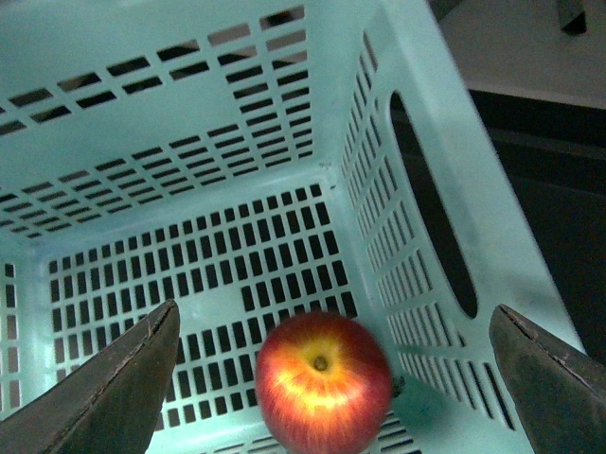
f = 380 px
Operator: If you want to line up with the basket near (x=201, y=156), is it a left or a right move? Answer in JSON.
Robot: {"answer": "left"}
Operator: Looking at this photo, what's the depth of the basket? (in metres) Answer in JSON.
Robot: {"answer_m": 0.286}
